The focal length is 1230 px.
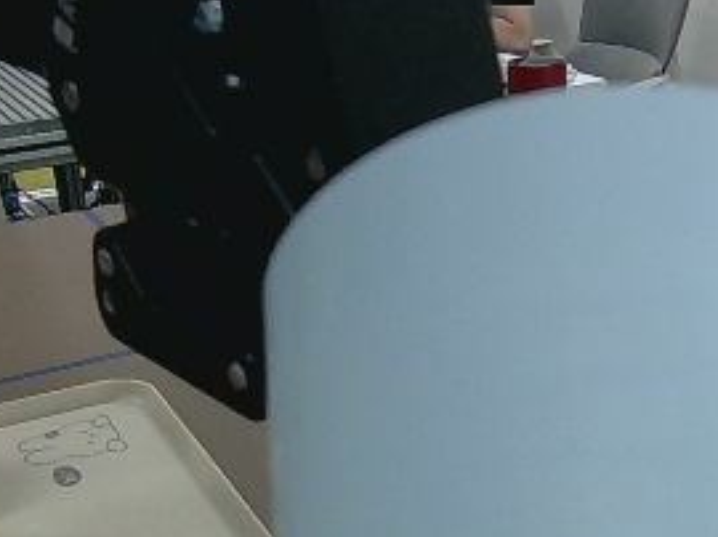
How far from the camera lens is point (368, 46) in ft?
0.60

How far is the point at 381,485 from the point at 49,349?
89.2cm

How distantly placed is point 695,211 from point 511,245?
1.8 cm

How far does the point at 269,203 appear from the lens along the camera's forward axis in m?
0.21

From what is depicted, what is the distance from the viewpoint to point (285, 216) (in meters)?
0.21

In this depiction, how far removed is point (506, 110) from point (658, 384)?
0.03m

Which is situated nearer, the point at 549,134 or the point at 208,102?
the point at 549,134

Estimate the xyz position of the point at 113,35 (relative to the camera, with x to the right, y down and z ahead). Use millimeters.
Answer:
(-42, -39, 219)

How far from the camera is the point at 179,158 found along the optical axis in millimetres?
221

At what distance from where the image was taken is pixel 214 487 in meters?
0.74

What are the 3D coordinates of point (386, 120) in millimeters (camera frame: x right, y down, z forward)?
(4, -22, 185)

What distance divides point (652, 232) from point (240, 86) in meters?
0.10

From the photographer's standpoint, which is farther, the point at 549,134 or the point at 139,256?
the point at 139,256

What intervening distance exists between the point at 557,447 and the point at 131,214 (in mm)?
148

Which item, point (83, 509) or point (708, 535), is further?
point (83, 509)

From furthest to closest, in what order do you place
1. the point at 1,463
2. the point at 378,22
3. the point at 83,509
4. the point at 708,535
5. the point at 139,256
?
1. the point at 1,463
2. the point at 83,509
3. the point at 139,256
4. the point at 378,22
5. the point at 708,535

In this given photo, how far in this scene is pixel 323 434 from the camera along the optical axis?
0.419ft

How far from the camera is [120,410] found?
2.816ft

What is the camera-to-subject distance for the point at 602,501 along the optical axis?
10.9 cm

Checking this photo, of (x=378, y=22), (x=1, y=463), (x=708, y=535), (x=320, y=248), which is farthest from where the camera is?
(x=1, y=463)

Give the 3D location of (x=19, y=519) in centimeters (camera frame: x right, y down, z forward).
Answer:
(-20.1, 14.9, 73.1)

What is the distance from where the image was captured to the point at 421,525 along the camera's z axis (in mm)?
115
